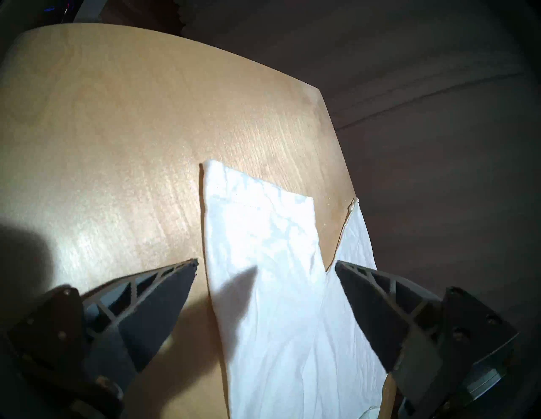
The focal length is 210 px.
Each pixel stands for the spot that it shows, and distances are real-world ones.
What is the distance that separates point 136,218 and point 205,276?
53 millimetres

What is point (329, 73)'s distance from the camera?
0.90 m

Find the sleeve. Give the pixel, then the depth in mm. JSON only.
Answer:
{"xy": [257, 234], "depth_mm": 168}

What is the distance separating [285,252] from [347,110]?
95.8 cm

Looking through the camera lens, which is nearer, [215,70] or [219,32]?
[215,70]

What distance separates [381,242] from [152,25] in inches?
69.83

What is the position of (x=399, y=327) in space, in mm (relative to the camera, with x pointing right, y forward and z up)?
(44, 61, -40)

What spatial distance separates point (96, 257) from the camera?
3.14 inches

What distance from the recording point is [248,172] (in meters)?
0.18

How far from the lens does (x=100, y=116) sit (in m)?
0.09

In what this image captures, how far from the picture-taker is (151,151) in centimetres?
11.2

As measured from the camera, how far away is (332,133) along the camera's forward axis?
0.46 meters

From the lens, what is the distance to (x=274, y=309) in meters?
0.17

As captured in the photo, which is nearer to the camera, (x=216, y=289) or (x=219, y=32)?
(x=216, y=289)

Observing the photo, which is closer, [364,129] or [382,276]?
[382,276]

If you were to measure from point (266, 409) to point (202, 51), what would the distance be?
0.967ft

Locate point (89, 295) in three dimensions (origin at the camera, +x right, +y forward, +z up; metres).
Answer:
(-0.075, 0.073, -0.037)

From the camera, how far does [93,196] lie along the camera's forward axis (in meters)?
0.08
